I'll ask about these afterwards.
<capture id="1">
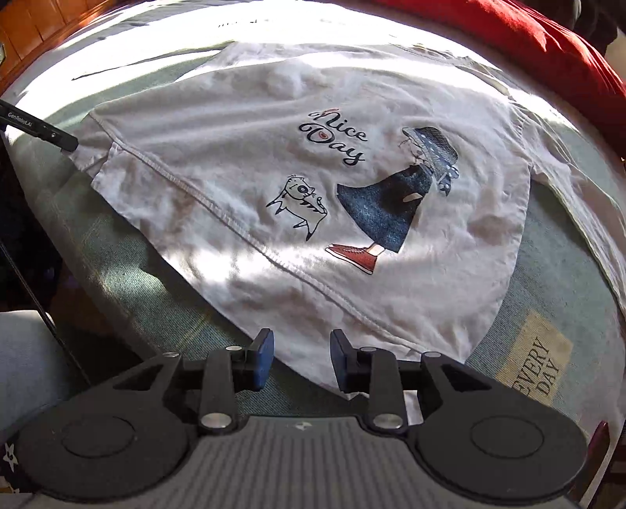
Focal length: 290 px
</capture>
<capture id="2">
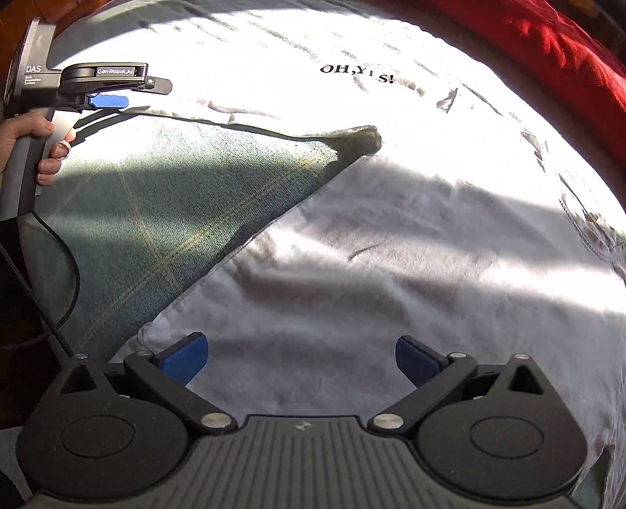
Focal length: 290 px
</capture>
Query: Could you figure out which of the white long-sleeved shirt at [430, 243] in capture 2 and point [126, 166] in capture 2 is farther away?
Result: Point [126, 166] in capture 2.
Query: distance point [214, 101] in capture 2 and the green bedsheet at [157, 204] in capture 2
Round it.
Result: 0.13m.
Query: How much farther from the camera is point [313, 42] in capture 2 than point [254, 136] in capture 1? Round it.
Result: 0.05m.
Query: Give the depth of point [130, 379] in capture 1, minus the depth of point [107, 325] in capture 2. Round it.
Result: -0.14m.
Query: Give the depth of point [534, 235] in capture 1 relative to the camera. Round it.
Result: 0.22m.
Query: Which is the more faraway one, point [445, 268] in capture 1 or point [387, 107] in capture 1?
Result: Point [387, 107] in capture 1.
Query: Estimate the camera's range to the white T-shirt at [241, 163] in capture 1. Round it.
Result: 0.25m.
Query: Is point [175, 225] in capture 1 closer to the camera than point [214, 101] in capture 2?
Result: Yes.
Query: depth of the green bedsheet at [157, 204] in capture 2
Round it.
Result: 0.24m.
